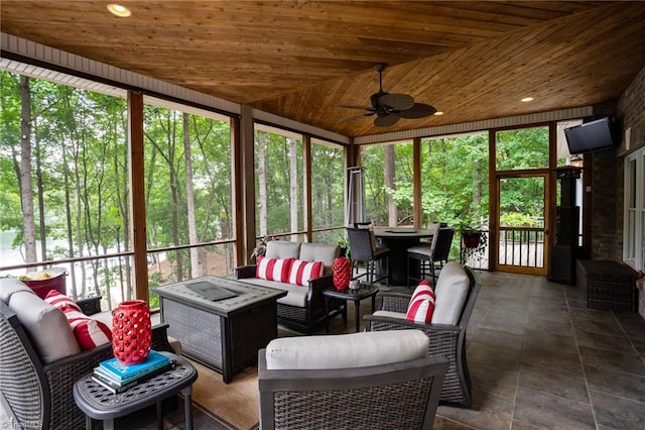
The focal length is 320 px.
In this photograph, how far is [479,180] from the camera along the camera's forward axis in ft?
24.5

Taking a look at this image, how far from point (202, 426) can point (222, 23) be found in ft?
10.4

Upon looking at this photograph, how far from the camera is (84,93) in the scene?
4.96 m

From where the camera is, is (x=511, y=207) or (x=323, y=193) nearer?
(x=511, y=207)

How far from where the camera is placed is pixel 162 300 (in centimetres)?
319

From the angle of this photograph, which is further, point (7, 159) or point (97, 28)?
point (7, 159)

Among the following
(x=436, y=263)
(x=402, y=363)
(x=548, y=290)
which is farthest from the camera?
(x=436, y=263)

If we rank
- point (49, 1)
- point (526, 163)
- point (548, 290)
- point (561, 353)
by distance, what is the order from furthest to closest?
point (526, 163) > point (548, 290) > point (561, 353) > point (49, 1)

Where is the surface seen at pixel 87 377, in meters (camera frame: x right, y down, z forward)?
(-1.20, 0.82, 1.61)

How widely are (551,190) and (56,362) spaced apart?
7.43 meters

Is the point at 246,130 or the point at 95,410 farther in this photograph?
the point at 246,130

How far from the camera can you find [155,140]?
271 inches

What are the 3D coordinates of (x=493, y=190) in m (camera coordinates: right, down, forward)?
(3.58, -0.52, 6.64)

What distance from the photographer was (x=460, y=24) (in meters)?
2.89

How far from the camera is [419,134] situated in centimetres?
730

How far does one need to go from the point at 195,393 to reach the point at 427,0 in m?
3.56

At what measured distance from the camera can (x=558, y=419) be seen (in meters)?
2.10

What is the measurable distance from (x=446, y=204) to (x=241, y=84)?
5493 millimetres

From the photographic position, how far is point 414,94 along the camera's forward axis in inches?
196

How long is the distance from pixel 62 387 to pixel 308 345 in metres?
1.55

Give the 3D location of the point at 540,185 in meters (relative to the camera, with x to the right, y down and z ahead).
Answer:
(4.34, -0.59, 6.30)

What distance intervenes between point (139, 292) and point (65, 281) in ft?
3.55

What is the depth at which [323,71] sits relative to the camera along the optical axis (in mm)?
4008
